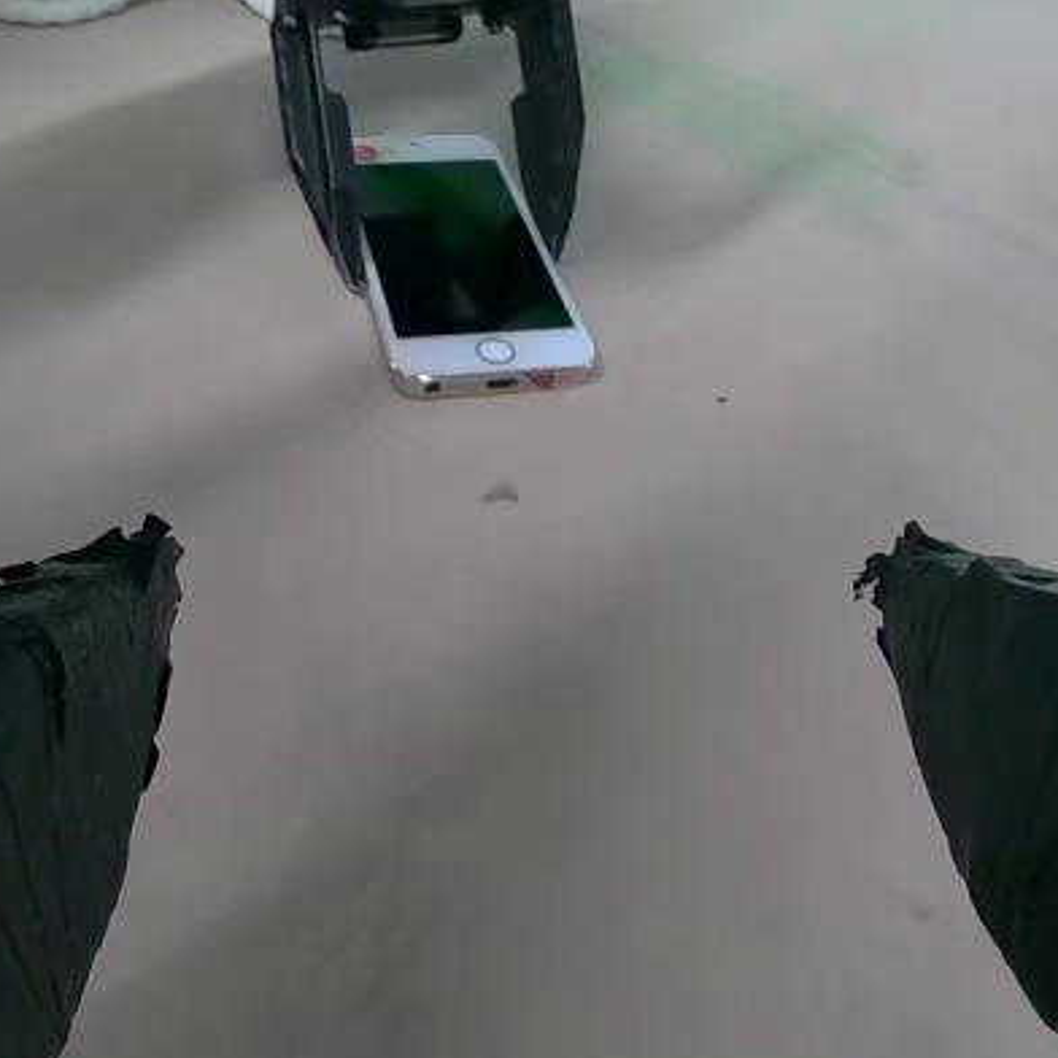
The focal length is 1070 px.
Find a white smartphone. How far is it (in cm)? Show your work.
Pixel: (476, 317)
Opposite edges: (368, 272), (548, 254)
Size in pixels = sqrt((548 - 368)^2 + (272 - 254)^2) = 181 px
Physical size ≈ 5.1 cm
Distance = focal length * physical size / size in pixels = 1070 * 5.1 / 181 = 30.1 cm
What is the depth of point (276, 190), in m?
0.321
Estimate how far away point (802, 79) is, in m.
0.371
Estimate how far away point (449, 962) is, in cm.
17.8
